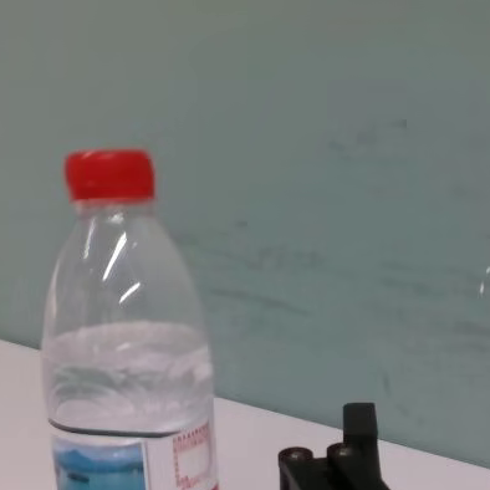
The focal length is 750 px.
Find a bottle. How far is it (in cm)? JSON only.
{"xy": [126, 357], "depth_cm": 27.6}
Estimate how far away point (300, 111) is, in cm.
58.1
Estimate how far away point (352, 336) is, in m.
0.592
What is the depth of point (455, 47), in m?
0.492
